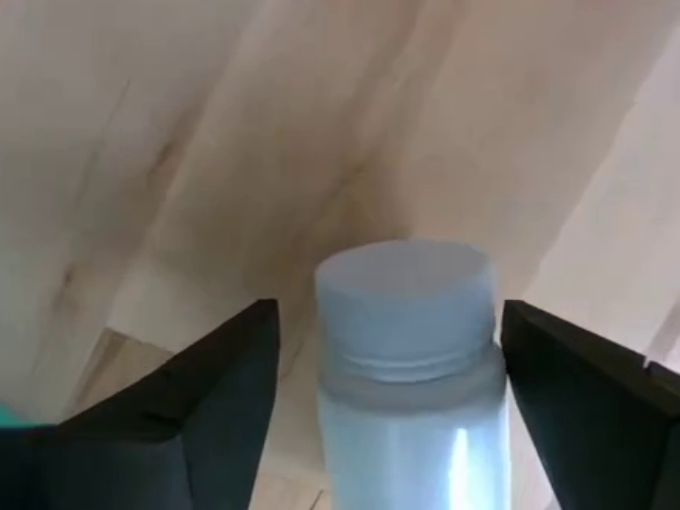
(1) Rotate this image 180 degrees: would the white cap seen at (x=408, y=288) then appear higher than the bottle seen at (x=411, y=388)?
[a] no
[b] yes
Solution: [a]
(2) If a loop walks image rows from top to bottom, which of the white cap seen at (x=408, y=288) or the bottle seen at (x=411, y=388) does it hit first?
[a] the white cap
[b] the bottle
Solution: [a]
